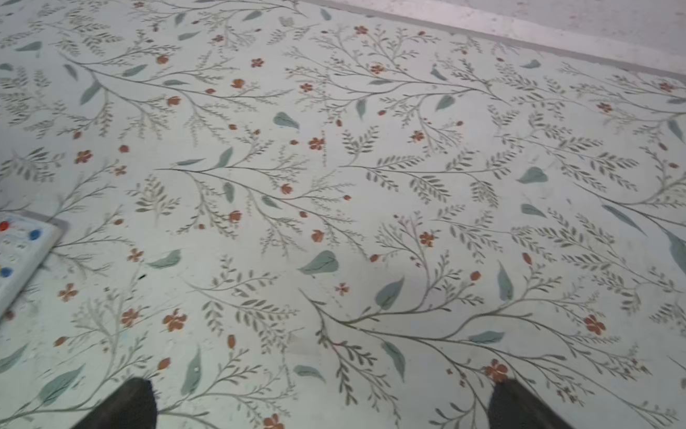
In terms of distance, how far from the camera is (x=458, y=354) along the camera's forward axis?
0.27 m

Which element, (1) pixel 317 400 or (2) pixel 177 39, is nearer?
(1) pixel 317 400

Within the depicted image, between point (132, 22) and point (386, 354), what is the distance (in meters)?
0.50

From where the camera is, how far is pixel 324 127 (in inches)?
14.61

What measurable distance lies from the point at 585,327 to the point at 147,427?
1.016 feet

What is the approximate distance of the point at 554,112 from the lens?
1.316 feet

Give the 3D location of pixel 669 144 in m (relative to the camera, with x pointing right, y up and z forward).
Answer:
(0.343, 0.071, 0.386)

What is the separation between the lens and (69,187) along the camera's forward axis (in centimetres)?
31.9

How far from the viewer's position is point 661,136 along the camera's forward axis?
0.39 metres

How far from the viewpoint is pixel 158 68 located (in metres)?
0.40

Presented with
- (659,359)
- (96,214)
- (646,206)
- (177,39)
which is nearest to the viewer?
(659,359)

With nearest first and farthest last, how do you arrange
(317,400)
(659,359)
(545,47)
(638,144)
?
(317,400) < (659,359) < (638,144) < (545,47)

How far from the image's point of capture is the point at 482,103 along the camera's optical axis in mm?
403

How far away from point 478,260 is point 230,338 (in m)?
0.21

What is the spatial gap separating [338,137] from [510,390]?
11.89 inches

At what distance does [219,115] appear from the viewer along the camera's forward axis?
37.2 centimetres

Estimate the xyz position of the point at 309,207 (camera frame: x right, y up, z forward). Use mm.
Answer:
(-32, 7, 323)

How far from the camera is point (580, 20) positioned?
46.4 centimetres

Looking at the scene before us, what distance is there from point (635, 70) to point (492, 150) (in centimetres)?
24.3

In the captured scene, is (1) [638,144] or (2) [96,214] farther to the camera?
(1) [638,144]

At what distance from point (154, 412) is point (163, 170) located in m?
0.28

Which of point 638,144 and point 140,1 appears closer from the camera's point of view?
point 638,144

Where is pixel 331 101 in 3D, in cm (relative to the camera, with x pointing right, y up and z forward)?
(-1.4, 12.0, 39.0)
